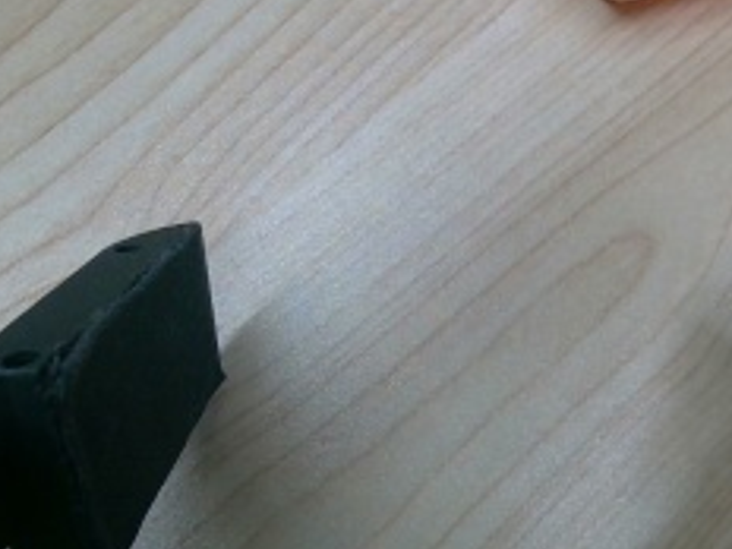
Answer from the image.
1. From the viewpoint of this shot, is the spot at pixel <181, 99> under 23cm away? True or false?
True.
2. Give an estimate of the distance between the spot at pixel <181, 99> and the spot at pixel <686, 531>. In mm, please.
107
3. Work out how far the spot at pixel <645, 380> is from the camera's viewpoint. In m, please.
0.096
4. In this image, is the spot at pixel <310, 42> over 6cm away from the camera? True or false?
True.
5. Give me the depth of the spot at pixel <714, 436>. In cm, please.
9.1
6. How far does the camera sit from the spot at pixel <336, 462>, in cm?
9.6
